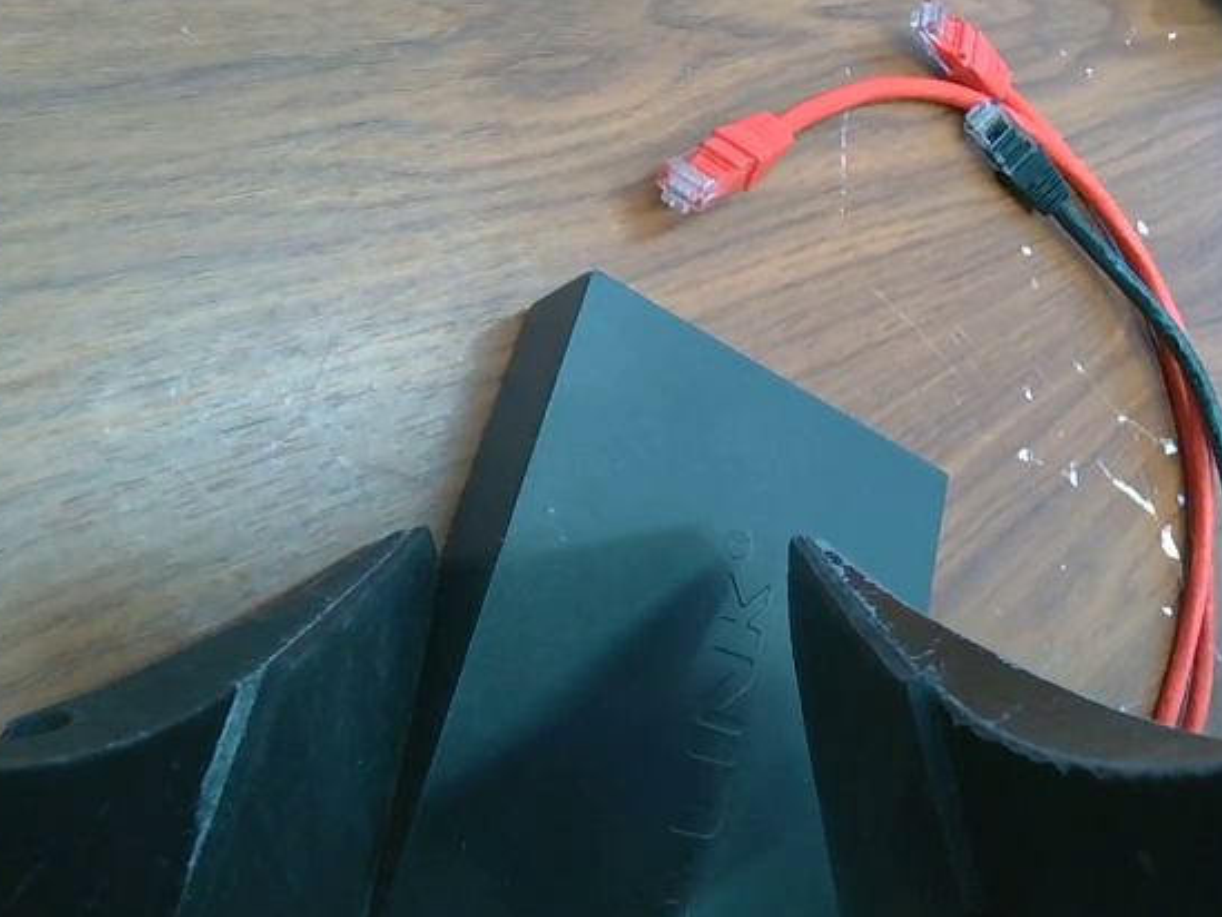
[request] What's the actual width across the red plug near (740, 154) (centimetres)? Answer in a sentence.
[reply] It measures about 1.4 centimeters.
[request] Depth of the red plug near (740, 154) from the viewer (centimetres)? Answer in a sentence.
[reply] That's 19.2 centimeters.
